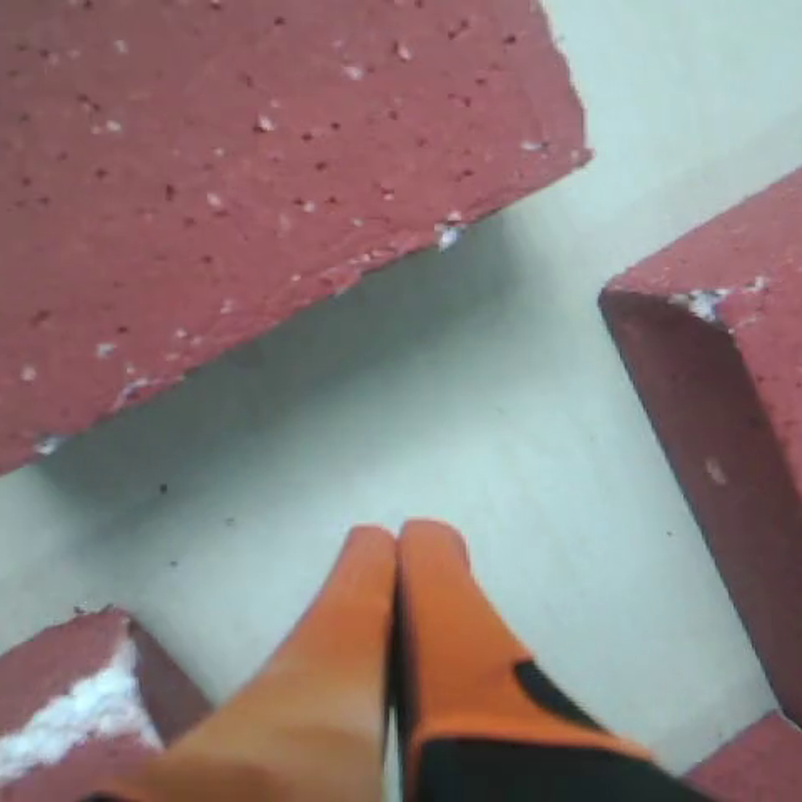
What is the fingertip distance to the speckled brick at 119,184 (inches)? Answer: 2.8 in
